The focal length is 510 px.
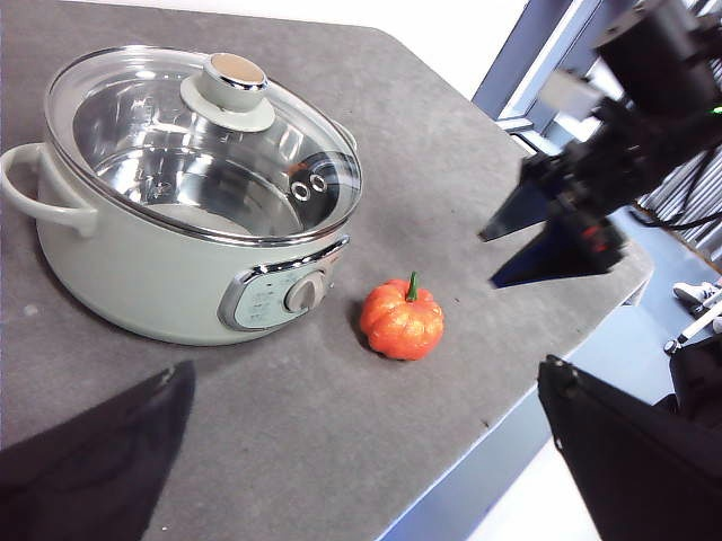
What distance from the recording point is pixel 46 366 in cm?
37.1

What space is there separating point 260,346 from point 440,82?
0.87 meters

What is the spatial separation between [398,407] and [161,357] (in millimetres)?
209

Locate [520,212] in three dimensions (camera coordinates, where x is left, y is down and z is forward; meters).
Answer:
(-0.126, -0.049, 0.427)

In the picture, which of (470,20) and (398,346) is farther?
(470,20)

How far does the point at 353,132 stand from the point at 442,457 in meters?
0.53

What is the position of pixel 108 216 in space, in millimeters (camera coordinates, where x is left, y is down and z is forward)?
(165, -34, 326)

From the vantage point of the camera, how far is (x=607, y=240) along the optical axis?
38.8 centimetres

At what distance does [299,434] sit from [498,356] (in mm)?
260

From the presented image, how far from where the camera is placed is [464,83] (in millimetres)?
1765

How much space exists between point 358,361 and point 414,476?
0.377 ft

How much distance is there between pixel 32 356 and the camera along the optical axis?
0.37m

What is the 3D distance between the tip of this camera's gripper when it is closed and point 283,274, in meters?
0.25

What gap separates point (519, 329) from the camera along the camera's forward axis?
625mm

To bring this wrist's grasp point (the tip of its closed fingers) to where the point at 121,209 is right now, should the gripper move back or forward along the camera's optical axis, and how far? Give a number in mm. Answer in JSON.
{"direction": "forward", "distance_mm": 188}

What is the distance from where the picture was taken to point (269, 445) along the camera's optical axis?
15.54 inches

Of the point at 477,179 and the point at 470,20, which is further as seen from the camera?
the point at 470,20

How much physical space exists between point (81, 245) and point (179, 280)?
7.2 centimetres

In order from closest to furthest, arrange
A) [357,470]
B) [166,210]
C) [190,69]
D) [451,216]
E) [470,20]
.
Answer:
[357,470] < [190,69] < [166,210] < [451,216] < [470,20]

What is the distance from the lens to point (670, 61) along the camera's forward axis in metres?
0.34

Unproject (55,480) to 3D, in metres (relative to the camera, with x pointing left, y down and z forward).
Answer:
(0.049, 0.033, 0.080)

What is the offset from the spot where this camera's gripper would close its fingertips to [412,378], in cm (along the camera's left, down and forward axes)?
(-4.2, 7.8, 36.8)

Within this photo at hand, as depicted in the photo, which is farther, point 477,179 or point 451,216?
point 477,179

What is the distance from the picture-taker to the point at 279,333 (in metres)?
0.47

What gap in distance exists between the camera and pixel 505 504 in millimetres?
446

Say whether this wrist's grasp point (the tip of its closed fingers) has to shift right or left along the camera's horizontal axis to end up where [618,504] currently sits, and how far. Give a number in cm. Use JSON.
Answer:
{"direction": "right", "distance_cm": 4.9}

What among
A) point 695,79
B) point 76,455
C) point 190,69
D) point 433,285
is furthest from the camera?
point 433,285
